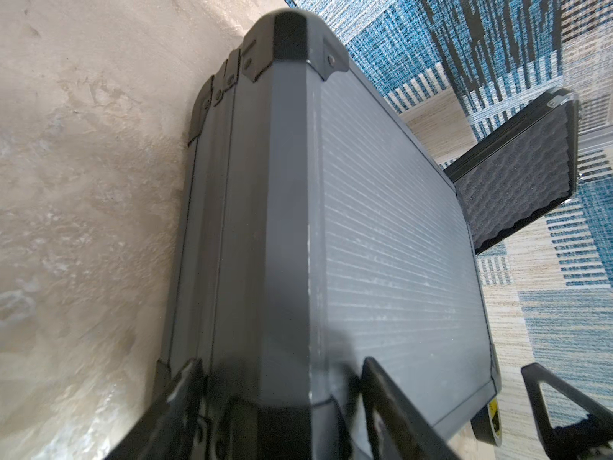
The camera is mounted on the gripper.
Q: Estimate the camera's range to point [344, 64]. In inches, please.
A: Roughly 5.2in from the viewpoint.
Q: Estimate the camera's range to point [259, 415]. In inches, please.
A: Roughly 2.5in from the viewpoint.
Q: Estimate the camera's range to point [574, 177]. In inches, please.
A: Roughly 18.9in from the viewpoint.
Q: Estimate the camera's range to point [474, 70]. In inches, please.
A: Roughly 18.6in from the viewpoint.
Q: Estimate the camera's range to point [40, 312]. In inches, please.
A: Roughly 3.8in from the viewpoint.
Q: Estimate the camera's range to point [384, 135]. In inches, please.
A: Roughly 6.4in from the viewpoint.
